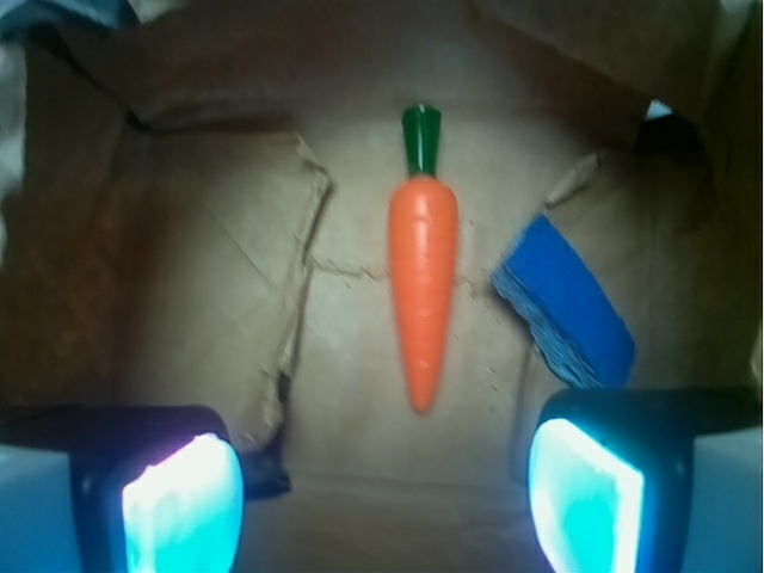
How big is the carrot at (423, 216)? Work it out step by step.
Real size ≈ 13.0 cm
Opposite edges: (423, 104), (423, 412)
Apparent size = 412 - 104 = 308 px
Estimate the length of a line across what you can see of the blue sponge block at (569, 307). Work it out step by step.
Real size ≈ 3.2 cm
Opposite edges: (531, 334), (600, 287)
Apparent size = √((600 - 531)² + (334 - 287)²) = 83 px
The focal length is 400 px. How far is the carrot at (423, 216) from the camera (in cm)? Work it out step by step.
Distance from the camera = focal length · real size / apparent size = 400 · 13.0 / 308 = 16.9 cm
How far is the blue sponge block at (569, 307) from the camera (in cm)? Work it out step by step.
Distance from the camera = focal length · real size / apparent size = 400 · 3.2 / 83 = 15.4 cm
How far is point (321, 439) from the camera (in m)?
0.172
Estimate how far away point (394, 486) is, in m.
0.168
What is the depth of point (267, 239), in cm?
18.2
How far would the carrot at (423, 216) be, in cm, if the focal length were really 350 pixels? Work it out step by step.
Distance from the camera = focal length · real size / apparent size = 350 · 13.0 / 308 = 14.8 cm
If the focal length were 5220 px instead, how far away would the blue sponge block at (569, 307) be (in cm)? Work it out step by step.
Distance from the camera = focal length · real size / apparent size = 5220 · 3.2 / 83 = 201.3 cm
